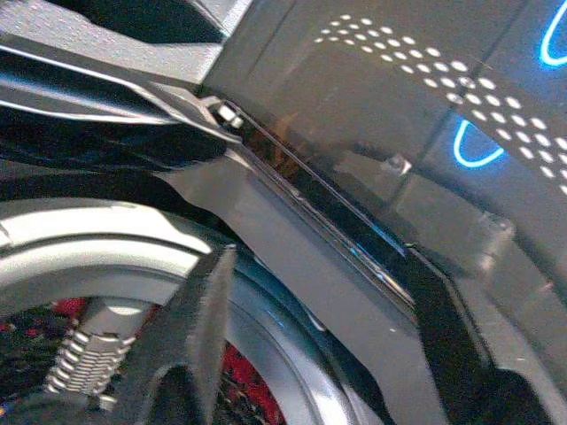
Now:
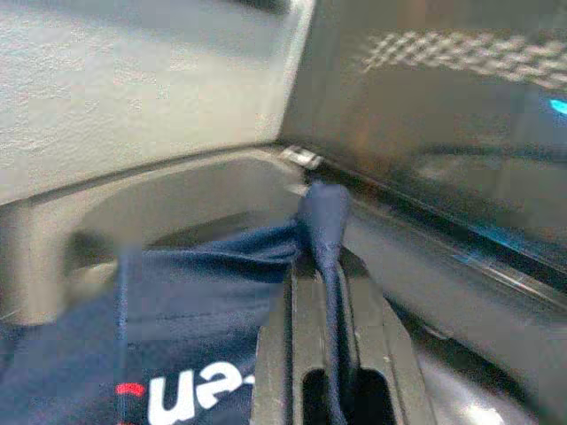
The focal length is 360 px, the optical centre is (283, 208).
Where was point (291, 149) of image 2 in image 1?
[217, 99]
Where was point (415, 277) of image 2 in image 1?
[306, 263]
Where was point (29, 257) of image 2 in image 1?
out of view
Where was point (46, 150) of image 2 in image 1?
out of view
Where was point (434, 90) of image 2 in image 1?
[372, 87]
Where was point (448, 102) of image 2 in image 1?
[382, 102]
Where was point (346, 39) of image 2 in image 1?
[303, 4]
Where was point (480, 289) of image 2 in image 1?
[362, 286]
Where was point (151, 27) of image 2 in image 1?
out of view
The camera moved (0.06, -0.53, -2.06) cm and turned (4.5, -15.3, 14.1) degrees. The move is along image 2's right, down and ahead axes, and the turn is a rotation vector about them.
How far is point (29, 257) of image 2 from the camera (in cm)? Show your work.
Match in image 1: out of view, so can't triangulate
Depth: about 21.2 cm
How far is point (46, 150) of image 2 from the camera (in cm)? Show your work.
Match in image 1: out of view, so can't triangulate
Depth: about 40.2 cm
